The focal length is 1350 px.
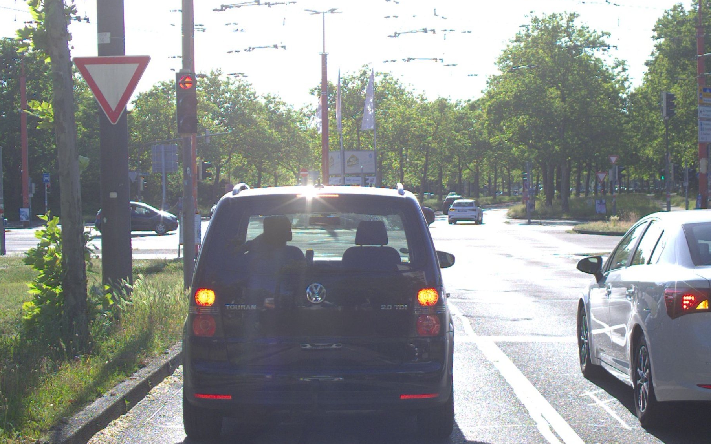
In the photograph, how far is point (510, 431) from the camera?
904 centimetres

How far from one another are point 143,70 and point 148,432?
6.46 metres

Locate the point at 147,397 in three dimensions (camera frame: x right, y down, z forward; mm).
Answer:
(-1567, 1313, 10139)

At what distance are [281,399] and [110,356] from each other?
4.48 metres

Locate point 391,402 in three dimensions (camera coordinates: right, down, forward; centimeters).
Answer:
(22, 106, 797)

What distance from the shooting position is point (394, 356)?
26.3ft

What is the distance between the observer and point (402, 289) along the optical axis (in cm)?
800

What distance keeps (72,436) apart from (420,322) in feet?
7.18

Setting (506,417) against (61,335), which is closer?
(506,417)

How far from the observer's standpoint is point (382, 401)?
7.94 metres

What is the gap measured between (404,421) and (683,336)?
1828 mm

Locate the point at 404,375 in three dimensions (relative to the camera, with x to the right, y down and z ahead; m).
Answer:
(0.29, 0.91, 8.01)

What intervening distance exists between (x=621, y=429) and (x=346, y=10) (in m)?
71.7

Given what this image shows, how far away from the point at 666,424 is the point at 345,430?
82.9 inches

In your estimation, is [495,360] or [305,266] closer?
[305,266]

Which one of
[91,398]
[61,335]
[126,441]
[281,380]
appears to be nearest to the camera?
[281,380]

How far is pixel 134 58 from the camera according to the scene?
47.6 feet

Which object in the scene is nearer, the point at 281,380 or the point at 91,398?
the point at 281,380

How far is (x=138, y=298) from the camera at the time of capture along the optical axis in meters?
14.0

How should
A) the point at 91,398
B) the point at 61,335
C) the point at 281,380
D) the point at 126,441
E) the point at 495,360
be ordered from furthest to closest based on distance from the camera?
1. the point at 495,360
2. the point at 61,335
3. the point at 91,398
4. the point at 126,441
5. the point at 281,380

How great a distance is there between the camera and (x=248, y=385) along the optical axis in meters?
7.94

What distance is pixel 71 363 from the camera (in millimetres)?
11376

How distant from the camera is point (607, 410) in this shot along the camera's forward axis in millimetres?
9875
